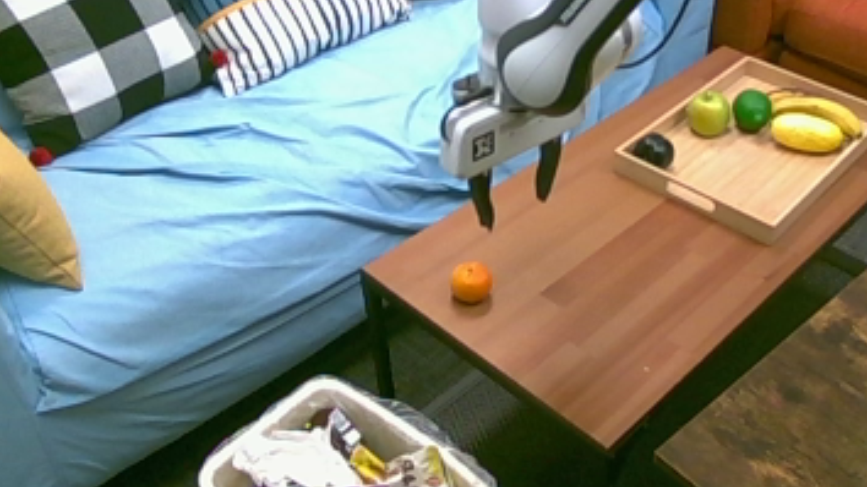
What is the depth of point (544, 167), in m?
1.191
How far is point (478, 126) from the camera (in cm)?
106.0
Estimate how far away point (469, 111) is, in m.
1.060
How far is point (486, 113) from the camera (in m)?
1.062
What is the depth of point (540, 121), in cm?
112.8
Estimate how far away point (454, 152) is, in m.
1.065
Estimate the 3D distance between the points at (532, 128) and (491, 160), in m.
0.065
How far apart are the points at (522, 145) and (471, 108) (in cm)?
9.3
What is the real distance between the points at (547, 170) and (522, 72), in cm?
29.0
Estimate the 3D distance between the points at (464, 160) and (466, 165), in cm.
0.9
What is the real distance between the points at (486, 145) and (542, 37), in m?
0.217
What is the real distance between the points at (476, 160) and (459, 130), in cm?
4.7
